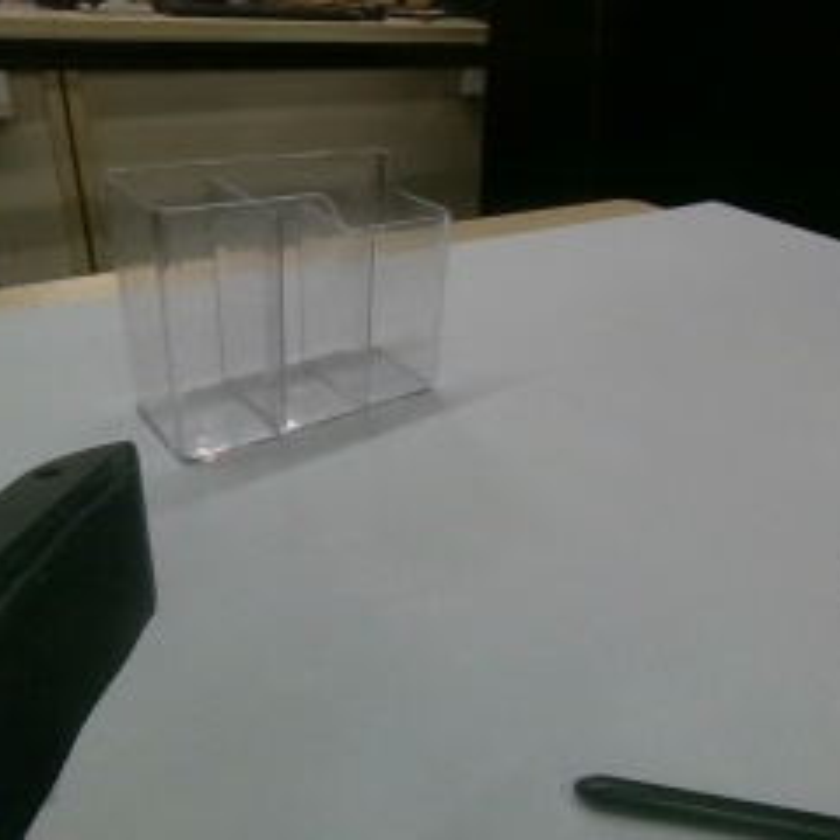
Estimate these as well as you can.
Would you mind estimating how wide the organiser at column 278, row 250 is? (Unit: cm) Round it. I'd put it at 13 centimeters.
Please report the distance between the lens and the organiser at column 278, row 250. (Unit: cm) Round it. It's roughly 27 centimeters from the lens.
